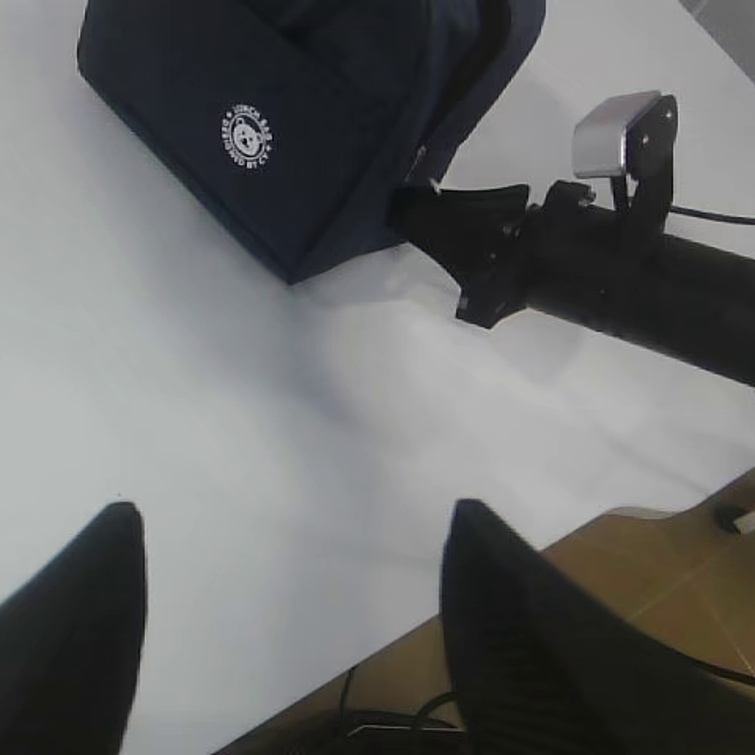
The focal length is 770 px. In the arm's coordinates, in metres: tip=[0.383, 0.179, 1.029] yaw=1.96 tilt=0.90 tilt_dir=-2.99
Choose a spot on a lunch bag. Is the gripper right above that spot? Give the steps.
Lunch bag: at (249, 95)
Spot straight below the gripper: (118, 701)
Gap right in the picture: about 0.026 m
Gap up in the picture: about 0.274 m
Picture right, in the arm's axes = (cos(yaw), sin(yaw)) = (cos(1.96), sin(1.96)) = (-0.379, 0.925)
Picture up, in the arm's axes = (-sin(yaw), cos(yaw)) = (-0.925, -0.379)
Move = gap right * picture right + gap up * picture up = 0.026 * (-0.379, 0.925) + 0.274 * (-0.925, -0.379) = (-0.263, -0.080) m
Target = tip + move = (0.383, 0.179) + (-0.263, -0.080) = (0.120, 0.099) m
Length of the move = sqrt((-0.263)^2 + (-0.080)^2) = 0.275 m
Lined up (within 0.02 m)? 0.275 >= 0.02, so no
